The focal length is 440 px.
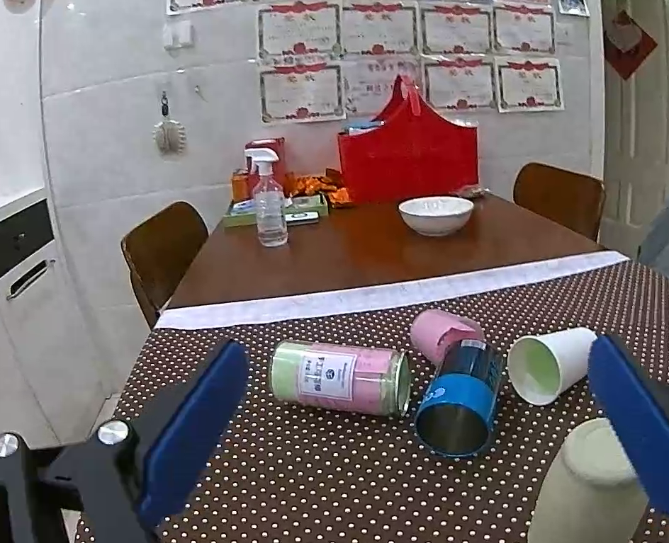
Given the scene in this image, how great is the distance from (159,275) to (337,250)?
1.360ft

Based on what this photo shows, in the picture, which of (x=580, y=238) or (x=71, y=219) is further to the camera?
(x=71, y=219)

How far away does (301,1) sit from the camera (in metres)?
1.232

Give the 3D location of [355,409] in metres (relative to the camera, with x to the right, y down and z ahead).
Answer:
(0.017, 0.136, 0.417)

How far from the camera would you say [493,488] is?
12.54 inches

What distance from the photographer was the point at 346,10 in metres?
1.254

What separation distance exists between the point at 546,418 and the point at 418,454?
0.133m

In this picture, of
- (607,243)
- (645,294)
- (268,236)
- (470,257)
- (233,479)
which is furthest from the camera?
(607,243)

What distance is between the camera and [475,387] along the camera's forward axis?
35.6cm

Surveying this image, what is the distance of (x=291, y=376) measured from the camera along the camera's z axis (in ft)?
1.414

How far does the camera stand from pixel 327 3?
1.241 m

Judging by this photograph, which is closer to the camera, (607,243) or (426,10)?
(426,10)

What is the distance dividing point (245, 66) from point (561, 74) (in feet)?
3.871

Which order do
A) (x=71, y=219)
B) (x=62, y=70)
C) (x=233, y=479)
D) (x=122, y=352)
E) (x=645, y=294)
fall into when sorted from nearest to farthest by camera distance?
1. (x=233, y=479)
2. (x=645, y=294)
3. (x=62, y=70)
4. (x=71, y=219)
5. (x=122, y=352)

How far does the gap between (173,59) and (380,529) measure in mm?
1428

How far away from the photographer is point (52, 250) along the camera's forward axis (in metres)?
1.349

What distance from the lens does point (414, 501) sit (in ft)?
1.058

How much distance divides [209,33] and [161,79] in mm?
219

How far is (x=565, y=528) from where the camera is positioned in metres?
0.211

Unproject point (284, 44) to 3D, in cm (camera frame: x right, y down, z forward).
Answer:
(-18.8, -72.5, 128.1)

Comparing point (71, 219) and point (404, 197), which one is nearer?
point (404, 197)

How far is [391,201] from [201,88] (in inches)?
28.80

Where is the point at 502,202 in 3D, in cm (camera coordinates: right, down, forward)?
(47.3, -19.3, 115.4)
